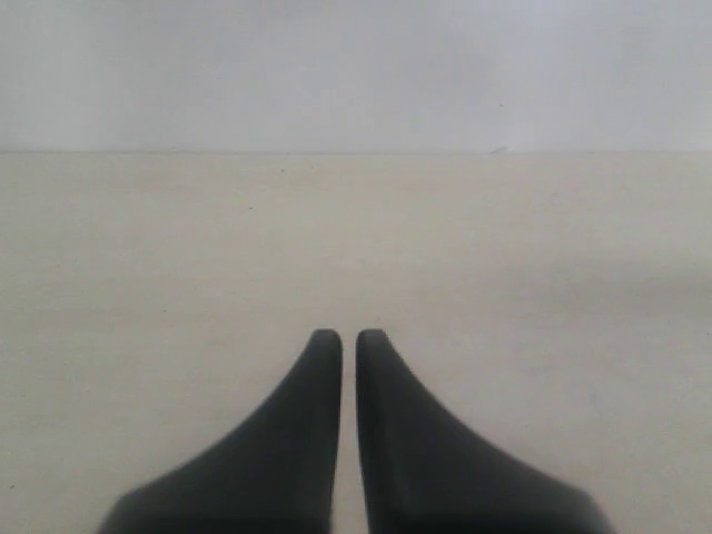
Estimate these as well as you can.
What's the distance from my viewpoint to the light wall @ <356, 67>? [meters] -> 0.575 meters
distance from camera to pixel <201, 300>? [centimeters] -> 40.2 centimeters
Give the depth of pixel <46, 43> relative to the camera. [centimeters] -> 50.8 centimeters
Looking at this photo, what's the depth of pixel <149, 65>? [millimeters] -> 536 millimeters
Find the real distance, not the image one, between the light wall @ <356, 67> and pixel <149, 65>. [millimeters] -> 205 millimeters
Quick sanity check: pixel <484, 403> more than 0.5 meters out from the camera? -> No
